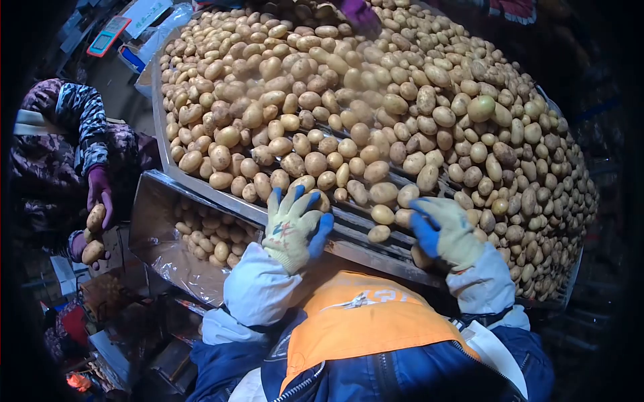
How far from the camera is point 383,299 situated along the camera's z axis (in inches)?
11.31

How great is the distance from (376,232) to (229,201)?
1.020 ft

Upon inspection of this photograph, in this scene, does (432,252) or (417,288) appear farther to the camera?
(417,288)

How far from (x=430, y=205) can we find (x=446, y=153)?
0.218 meters

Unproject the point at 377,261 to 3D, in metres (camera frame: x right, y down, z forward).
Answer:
(0.108, 0.128, 0.386)

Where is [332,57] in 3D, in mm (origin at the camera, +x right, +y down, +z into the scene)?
(25, -344, 422)

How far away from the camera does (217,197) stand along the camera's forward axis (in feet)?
1.317

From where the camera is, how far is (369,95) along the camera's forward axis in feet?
1.478

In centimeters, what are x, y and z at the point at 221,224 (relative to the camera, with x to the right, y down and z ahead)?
(-33.4, 8.9, 62.3)

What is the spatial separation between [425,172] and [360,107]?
0.208 m

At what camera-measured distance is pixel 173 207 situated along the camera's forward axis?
23.08 inches

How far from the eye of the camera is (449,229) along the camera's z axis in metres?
0.278

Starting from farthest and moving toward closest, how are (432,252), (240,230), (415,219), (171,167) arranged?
1. (240,230)
2. (171,167)
3. (415,219)
4. (432,252)

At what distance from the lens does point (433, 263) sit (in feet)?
1.324

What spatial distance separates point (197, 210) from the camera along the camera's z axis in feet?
2.014

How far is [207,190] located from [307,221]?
0.242 metres

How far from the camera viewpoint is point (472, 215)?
38.3 cm

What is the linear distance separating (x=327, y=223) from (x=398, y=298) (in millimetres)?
179

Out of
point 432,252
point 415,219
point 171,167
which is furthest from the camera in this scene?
point 171,167

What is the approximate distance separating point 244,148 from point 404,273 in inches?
18.00

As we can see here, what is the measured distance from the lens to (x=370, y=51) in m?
0.428

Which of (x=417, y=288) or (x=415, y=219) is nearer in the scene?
(x=415, y=219)
